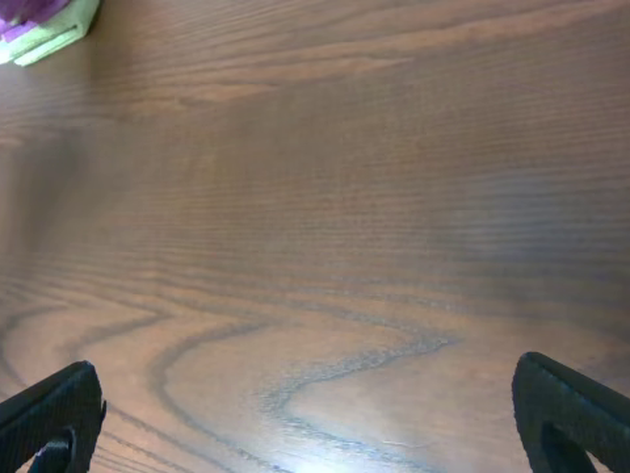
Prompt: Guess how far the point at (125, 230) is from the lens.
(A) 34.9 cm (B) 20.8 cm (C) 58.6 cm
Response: A

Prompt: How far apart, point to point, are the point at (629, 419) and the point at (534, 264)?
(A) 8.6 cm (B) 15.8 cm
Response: B

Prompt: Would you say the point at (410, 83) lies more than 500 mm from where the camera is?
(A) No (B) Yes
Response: A

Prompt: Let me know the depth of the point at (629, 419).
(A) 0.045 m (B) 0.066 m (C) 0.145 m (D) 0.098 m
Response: B

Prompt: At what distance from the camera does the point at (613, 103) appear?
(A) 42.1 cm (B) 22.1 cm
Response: B

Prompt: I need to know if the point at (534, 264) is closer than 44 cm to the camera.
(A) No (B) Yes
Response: B

